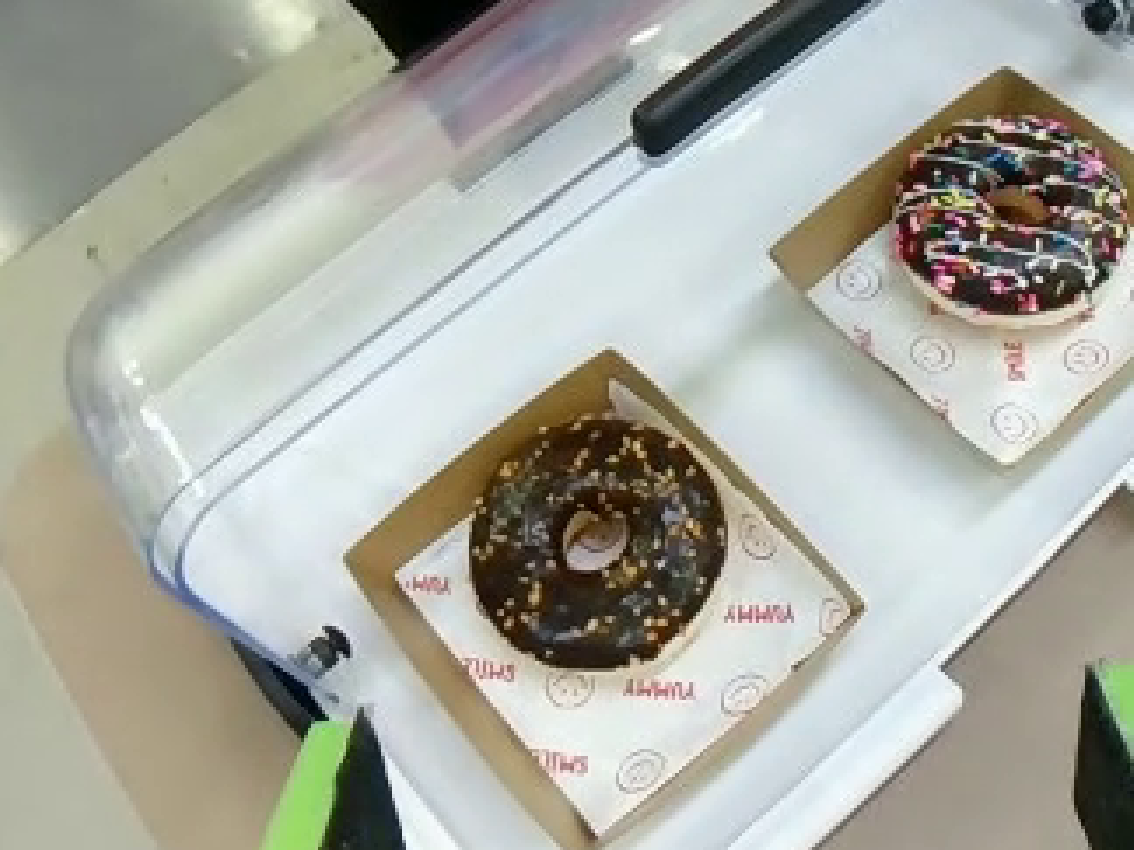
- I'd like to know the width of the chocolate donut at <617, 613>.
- 0.089 m
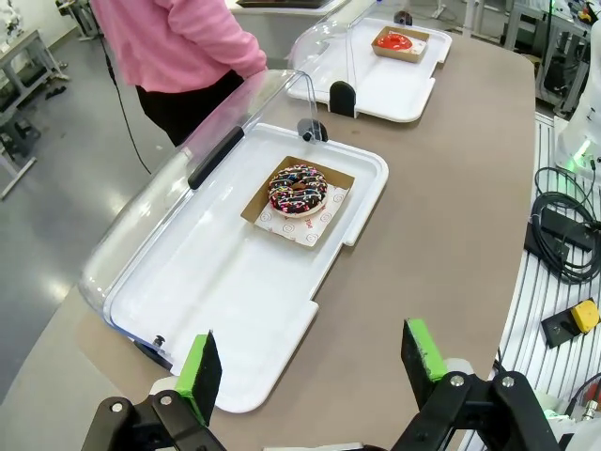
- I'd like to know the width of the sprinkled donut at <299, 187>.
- 0.090 m
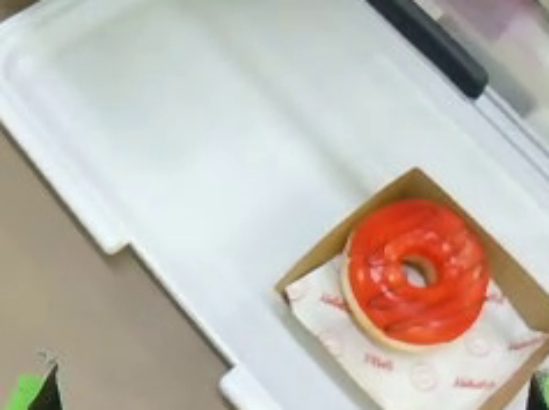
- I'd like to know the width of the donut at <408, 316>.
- 0.091 m
